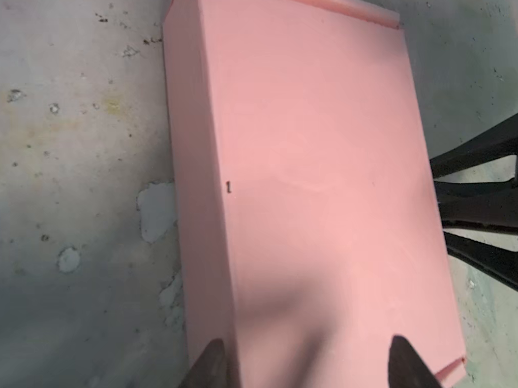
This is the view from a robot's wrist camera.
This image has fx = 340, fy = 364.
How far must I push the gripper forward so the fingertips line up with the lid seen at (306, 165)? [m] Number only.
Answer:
0.043
